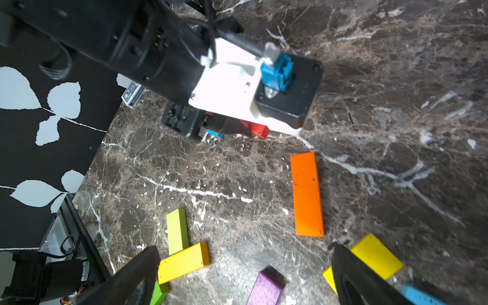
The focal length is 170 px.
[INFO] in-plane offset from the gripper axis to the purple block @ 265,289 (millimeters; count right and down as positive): (+25, +120)
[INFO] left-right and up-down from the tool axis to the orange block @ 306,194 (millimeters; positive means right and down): (+73, +37)
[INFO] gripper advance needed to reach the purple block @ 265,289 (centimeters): 4.6
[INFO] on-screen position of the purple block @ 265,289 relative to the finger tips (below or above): below
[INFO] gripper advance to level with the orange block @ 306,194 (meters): 0.097
